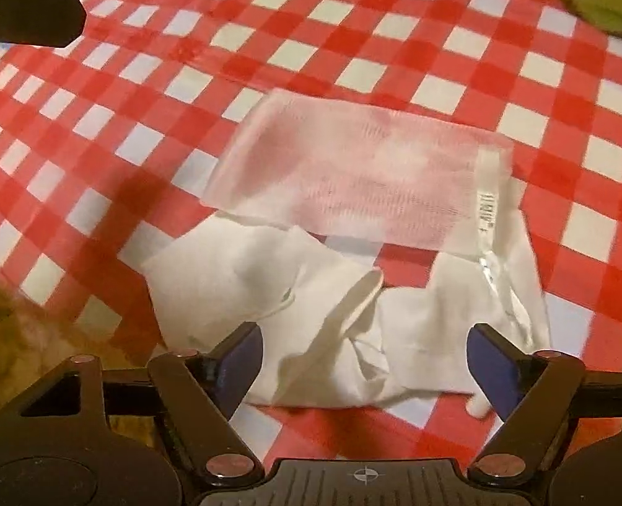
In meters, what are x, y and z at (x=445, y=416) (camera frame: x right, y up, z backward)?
(0.056, -0.070, -0.183)

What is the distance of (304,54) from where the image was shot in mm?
294

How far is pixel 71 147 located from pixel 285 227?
0.184 m

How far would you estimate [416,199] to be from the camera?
213 mm

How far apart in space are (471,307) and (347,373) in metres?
0.059

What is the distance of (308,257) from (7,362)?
0.131 metres

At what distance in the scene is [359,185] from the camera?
0.222 m

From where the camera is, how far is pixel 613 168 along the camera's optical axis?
0.217m

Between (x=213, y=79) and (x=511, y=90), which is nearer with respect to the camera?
(x=511, y=90)

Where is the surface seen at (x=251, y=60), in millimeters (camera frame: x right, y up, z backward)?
(-44, 131, -299)

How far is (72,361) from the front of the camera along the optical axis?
8.8 cm

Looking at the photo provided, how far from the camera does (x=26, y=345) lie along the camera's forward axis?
132mm

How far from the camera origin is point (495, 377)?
108 millimetres

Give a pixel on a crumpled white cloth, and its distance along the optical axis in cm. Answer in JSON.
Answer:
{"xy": [305, 288], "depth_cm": 19.6}

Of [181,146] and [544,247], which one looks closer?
[544,247]

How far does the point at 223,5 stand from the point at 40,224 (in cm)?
21.9

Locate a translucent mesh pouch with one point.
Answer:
[367, 170]

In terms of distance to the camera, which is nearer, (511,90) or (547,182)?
(547,182)

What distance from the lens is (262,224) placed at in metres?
0.225
